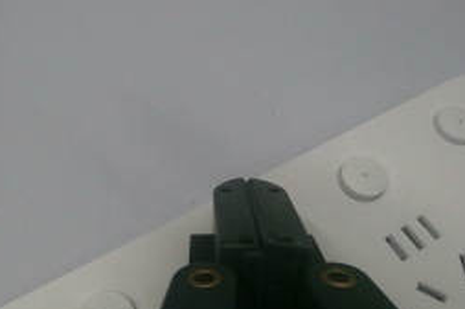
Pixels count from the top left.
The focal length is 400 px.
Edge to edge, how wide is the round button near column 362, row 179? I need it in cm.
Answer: I'd say 1.5 cm.
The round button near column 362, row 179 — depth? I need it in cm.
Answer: Maybe 12.0 cm.
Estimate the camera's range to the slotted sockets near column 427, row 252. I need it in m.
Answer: I'd estimate 0.111 m.
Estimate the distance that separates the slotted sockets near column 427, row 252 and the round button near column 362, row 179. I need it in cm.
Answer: 2.7 cm
